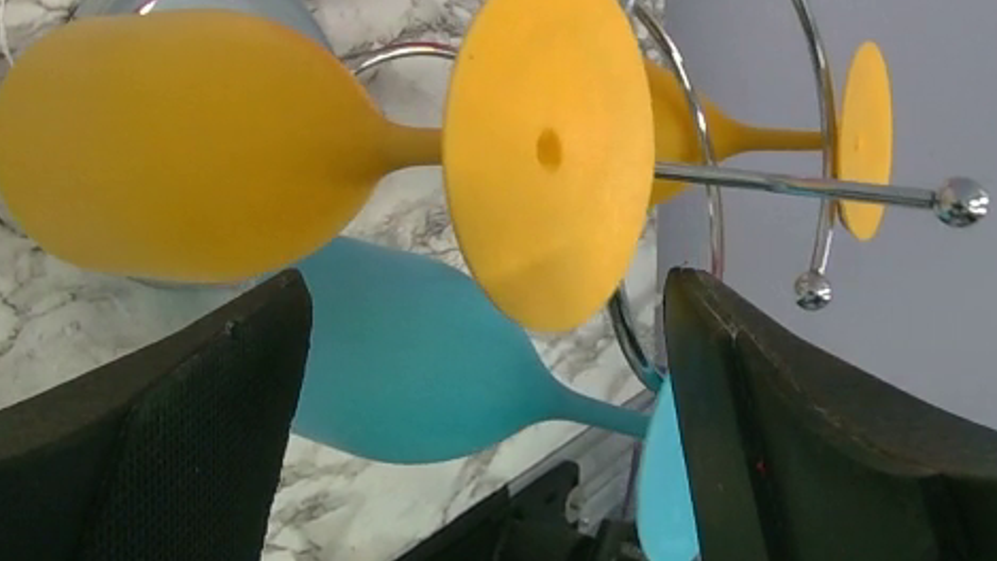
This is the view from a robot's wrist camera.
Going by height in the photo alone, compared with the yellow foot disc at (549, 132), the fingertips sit lower.
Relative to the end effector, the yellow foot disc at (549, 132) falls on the right.
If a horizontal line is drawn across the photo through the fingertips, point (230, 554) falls below it.
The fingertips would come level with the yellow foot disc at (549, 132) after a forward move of 0.04 metres.
